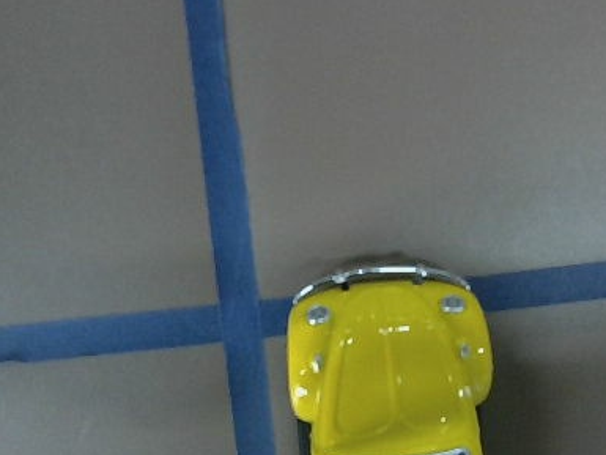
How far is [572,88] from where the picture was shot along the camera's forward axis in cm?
17.1

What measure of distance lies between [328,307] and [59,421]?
3.00 inches

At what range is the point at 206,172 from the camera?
178 millimetres

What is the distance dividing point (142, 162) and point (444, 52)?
0.253 ft

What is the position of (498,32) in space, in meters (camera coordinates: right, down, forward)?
(0.046, -0.046, 0.169)

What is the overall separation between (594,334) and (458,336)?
4.0cm

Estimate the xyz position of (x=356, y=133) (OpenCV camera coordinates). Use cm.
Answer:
(1.3, -2.3, 17.4)

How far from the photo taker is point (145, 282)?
7.15 inches

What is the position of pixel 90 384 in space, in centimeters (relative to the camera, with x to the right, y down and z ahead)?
(-5.3, 3.9, 18.5)

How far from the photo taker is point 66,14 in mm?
177

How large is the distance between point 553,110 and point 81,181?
115mm

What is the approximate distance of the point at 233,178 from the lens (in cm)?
17.7

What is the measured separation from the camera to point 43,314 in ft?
0.603

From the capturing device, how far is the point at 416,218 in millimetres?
176

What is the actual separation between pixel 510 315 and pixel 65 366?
11.1 cm

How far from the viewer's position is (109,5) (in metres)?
0.176

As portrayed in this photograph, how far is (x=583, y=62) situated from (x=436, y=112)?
37 mm

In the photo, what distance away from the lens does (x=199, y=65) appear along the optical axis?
175mm
